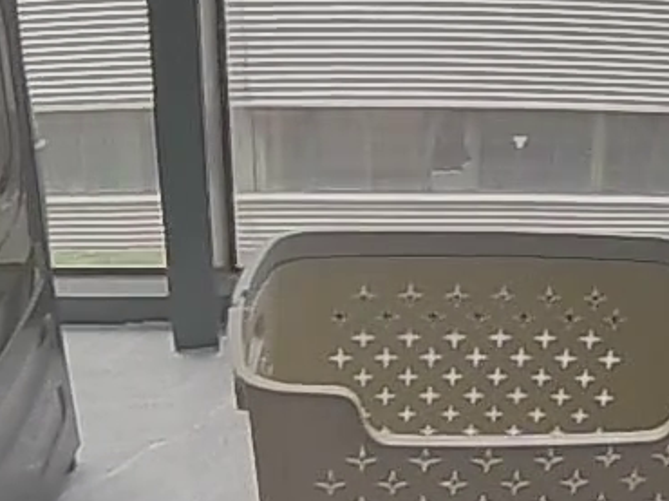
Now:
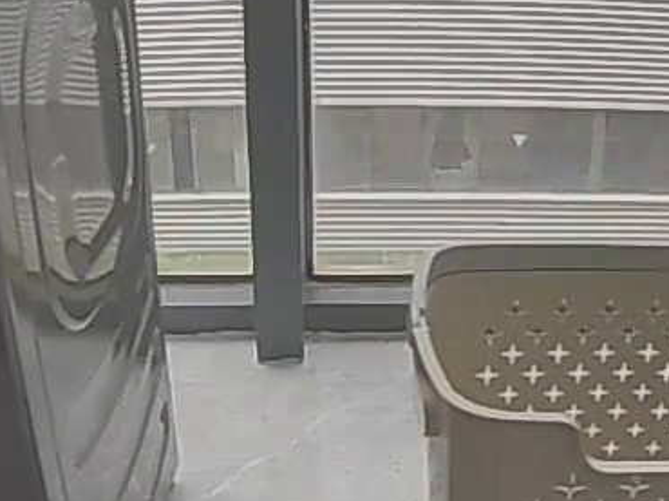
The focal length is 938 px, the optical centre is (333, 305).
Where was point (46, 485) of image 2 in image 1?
out of view
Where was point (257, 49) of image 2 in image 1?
[163, 50]
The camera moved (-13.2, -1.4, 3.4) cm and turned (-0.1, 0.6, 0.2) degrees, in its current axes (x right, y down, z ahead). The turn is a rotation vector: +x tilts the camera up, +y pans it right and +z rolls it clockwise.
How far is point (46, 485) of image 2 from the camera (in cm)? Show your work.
Match in image 1: out of view, so can't triangulate
Depth by eye ≈ 59.6 cm
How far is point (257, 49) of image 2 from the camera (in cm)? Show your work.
Match in image 1: (163, 50)
Lens distortion: too large to triangulate
Depth by eye ≈ 109.2 cm
